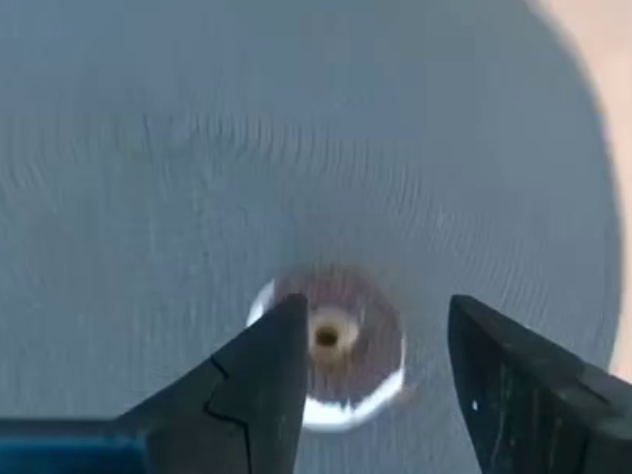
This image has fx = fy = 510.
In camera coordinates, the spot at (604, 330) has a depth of 18.6 cm.
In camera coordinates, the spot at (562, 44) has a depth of 25.0 cm.
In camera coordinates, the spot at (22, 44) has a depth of 21.6 cm.
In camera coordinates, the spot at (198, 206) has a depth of 19.1 cm.
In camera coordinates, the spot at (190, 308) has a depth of 17.4 cm.
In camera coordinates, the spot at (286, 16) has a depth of 23.9 cm.
